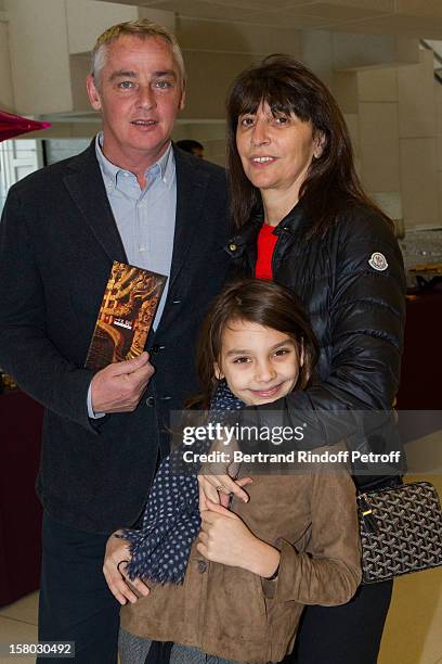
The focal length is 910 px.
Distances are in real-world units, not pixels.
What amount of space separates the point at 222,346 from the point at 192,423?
7.7 inches

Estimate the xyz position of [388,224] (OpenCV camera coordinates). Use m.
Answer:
(0.31, -0.20, 1.71)

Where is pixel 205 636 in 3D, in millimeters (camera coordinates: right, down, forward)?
(-28, 548, 1636)

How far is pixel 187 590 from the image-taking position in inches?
66.3

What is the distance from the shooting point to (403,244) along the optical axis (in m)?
6.30

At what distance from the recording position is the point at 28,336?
81.7 inches

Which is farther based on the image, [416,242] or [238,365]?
[416,242]

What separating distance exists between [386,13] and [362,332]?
575 cm

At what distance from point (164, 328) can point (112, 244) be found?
0.73 ft

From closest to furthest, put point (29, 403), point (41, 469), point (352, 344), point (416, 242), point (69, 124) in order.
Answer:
point (352, 344) < point (41, 469) < point (29, 403) < point (416, 242) < point (69, 124)

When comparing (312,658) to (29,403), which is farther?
(29,403)

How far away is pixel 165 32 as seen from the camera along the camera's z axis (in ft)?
6.95

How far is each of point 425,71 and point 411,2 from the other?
16.7ft

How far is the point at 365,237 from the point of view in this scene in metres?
1.65

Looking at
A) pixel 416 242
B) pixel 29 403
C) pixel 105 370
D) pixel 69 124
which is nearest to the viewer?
pixel 105 370

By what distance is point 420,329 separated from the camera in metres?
5.55

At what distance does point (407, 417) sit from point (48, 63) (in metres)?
3.80

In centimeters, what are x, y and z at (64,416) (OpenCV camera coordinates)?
(-35, 19, 202)

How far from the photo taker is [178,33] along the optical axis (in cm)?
805

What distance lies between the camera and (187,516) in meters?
1.73

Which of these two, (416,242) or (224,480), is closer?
(224,480)

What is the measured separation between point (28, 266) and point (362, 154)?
8.96 metres

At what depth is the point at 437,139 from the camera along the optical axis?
12023 millimetres
